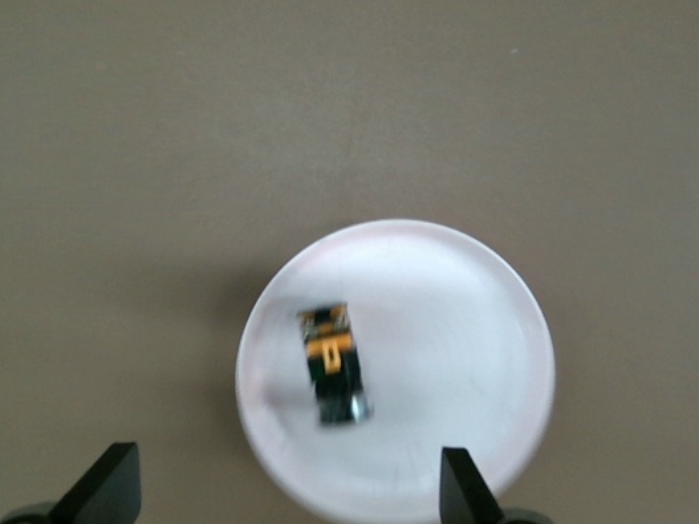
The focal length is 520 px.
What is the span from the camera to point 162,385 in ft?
1.03

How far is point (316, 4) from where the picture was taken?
0.30 metres

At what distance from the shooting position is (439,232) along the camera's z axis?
29.8 cm

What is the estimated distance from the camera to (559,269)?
0.32 m

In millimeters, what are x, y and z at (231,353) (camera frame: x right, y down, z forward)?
(-73, 57, 314)

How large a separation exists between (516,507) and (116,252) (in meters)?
0.30

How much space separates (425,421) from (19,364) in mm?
256

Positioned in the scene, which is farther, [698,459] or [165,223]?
[698,459]

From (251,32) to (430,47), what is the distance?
4.11 inches

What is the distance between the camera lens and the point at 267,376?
306 millimetres

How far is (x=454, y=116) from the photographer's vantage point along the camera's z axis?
30.5cm

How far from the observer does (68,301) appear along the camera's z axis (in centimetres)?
30.8

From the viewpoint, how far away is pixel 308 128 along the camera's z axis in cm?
30.4

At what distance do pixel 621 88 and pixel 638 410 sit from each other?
0.20 metres

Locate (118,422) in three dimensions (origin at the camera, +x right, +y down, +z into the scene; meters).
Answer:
(-0.146, 0.102, 0.316)

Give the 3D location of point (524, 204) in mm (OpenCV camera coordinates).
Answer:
(104, -34, 311)

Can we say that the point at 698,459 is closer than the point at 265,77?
No

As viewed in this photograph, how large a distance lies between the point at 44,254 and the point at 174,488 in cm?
16.9

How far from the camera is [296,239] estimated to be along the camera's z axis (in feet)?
1.01

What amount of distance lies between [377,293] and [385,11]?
164mm
